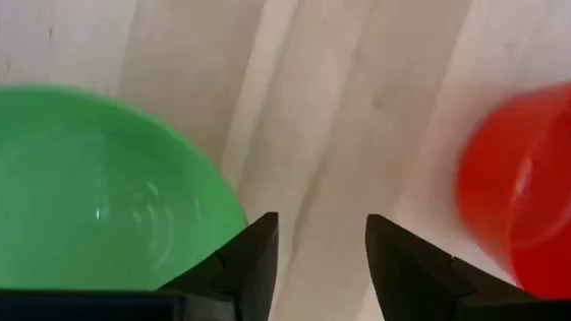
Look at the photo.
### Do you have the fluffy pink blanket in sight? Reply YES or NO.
NO

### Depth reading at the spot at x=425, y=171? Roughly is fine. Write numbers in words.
eighteen centimetres

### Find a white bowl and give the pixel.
not found

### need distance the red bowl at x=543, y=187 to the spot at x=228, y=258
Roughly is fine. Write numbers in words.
twenty-one centimetres

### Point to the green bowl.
x=83, y=196

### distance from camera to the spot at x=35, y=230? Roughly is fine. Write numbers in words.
fifteen centimetres

